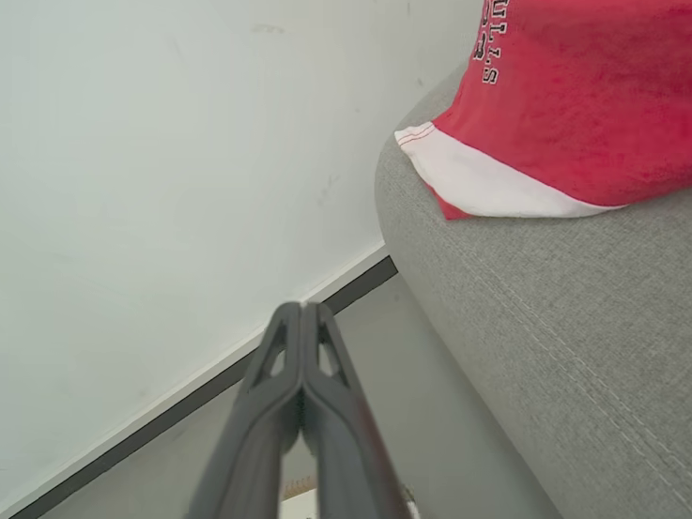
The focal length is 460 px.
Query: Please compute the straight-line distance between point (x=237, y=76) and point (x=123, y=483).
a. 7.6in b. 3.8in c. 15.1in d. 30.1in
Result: d.
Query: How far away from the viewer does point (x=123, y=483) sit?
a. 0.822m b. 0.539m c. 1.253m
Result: a.
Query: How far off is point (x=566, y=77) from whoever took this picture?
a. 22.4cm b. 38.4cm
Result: a.
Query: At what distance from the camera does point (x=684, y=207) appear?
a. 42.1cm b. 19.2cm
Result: b.
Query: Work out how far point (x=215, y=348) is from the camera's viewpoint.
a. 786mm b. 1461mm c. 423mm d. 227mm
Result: a.
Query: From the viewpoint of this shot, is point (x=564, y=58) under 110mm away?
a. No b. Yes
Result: a.
